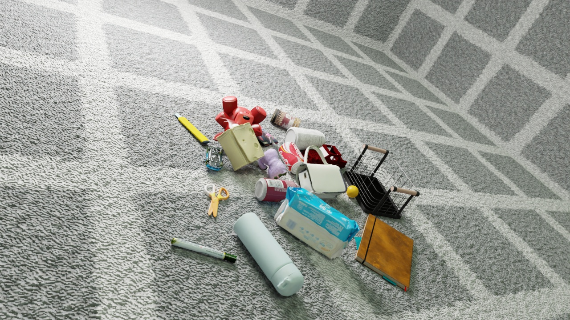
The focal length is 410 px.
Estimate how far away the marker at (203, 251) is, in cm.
88.8
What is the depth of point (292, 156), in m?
1.298
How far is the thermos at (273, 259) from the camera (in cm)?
92.8
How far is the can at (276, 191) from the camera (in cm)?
114.3
